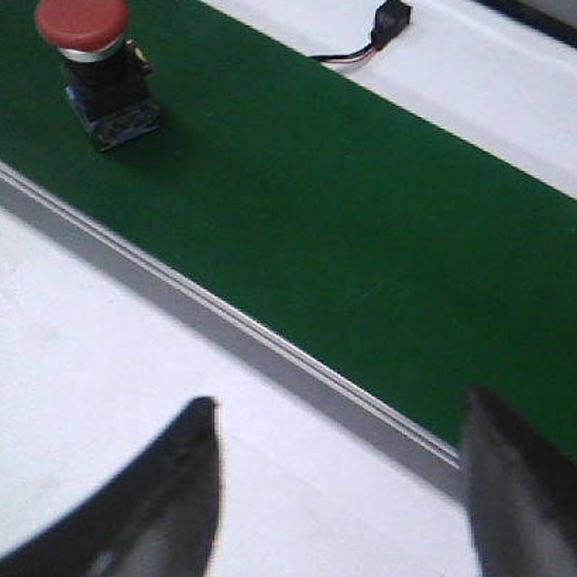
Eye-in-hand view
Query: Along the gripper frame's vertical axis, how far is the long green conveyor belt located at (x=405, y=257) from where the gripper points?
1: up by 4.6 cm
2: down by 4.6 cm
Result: 2
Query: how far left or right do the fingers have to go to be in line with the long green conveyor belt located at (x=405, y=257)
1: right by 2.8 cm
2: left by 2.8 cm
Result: 1
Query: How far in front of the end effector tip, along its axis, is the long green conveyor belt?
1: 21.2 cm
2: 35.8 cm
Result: 1
